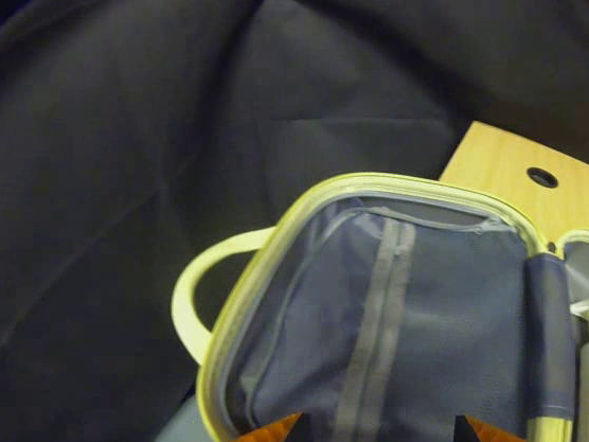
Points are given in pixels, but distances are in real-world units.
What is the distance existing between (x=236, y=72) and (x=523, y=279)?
1.819 feet

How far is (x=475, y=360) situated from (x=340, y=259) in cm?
13.1

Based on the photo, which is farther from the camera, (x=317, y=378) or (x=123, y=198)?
(x=123, y=198)

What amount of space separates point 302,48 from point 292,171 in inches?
10.84

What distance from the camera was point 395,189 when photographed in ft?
0.93

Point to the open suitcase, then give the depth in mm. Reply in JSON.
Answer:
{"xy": [389, 343], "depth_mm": 198}

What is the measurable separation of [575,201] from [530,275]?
287 millimetres

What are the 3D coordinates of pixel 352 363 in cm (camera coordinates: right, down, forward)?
(3.3, 9.9, 19.0)

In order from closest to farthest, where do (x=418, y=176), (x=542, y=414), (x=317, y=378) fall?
1. (x=542, y=414)
2. (x=317, y=378)
3. (x=418, y=176)

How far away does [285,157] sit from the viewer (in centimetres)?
65.7

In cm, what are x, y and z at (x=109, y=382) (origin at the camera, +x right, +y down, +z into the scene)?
(-37.4, 30.1, 50.5)

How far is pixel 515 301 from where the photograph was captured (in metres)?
0.20

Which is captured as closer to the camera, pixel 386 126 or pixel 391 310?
pixel 391 310

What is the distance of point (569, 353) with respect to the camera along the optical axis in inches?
5.56

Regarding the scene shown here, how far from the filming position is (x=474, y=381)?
0.537 feet

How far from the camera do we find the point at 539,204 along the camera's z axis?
36.4 cm

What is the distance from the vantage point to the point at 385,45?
0.48m

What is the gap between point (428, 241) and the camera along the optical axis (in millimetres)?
266
